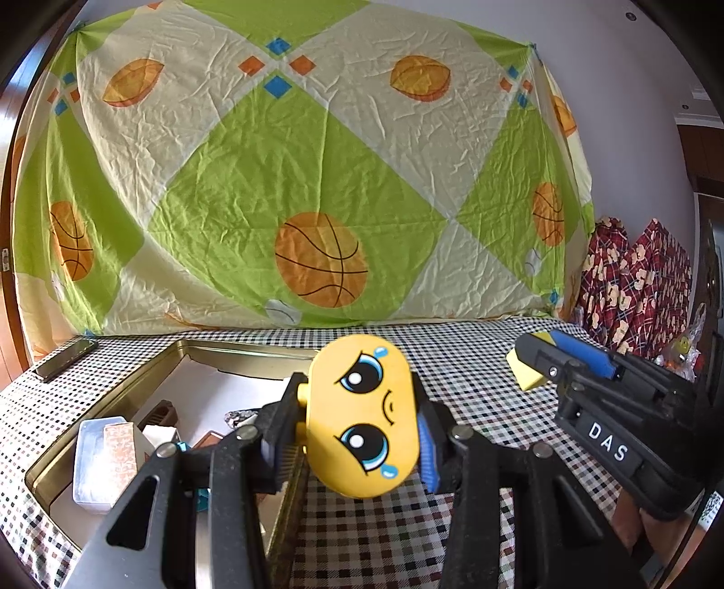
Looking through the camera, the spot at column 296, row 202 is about 40.2 centimeters away.
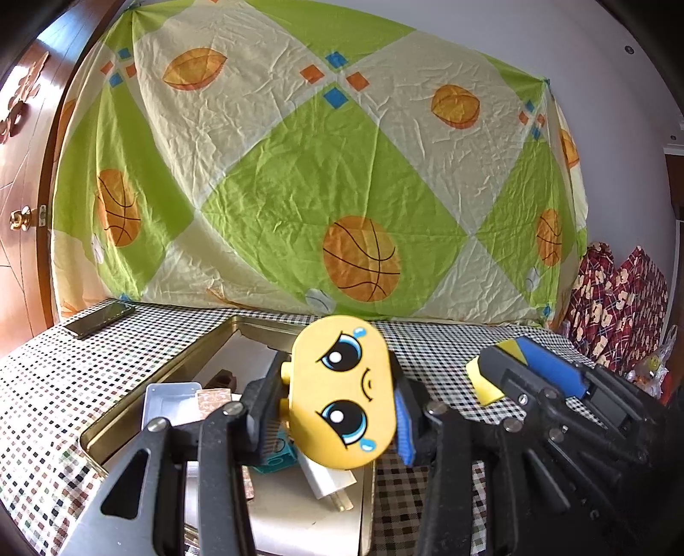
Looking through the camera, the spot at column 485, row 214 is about 48.6 centimeters away.
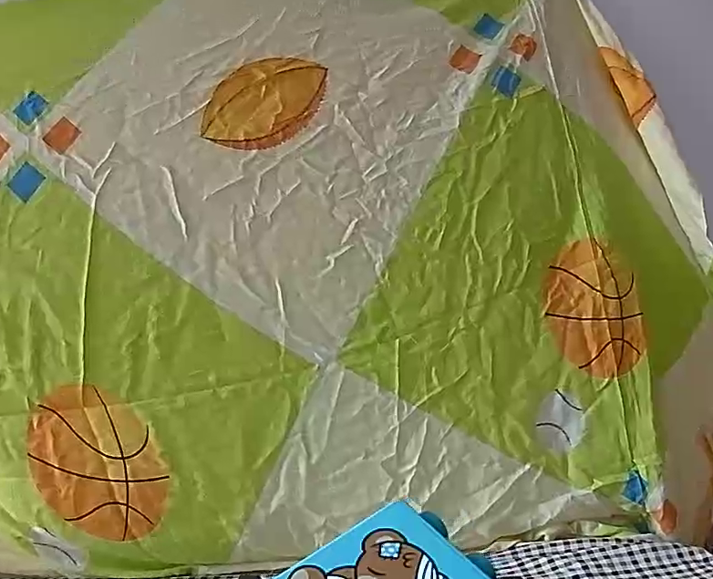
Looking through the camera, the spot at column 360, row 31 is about 63.6 centimeters away.
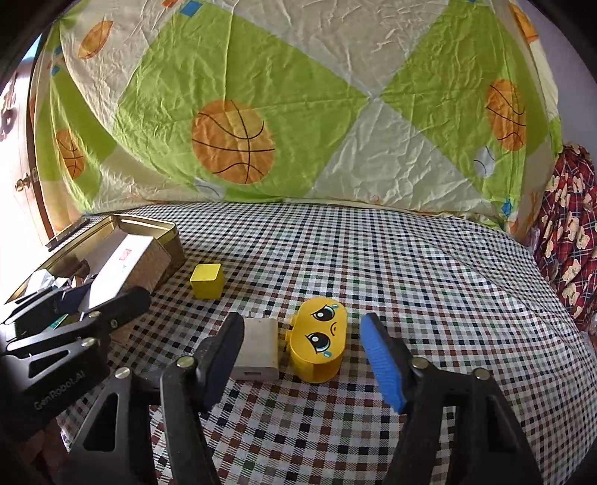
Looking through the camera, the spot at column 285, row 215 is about 38.7 centimeters away.
